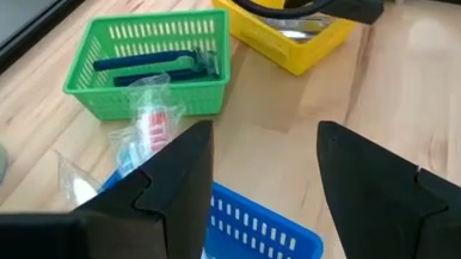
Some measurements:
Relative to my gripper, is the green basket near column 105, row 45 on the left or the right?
left
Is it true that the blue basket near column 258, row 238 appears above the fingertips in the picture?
no
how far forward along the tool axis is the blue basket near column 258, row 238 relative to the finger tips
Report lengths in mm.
123 mm
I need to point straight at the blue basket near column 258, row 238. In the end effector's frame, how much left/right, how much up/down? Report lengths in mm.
right 8 mm, down 149 mm
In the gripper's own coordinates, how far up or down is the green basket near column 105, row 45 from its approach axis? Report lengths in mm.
down 63 mm
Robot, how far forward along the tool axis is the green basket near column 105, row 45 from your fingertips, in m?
0.319 m
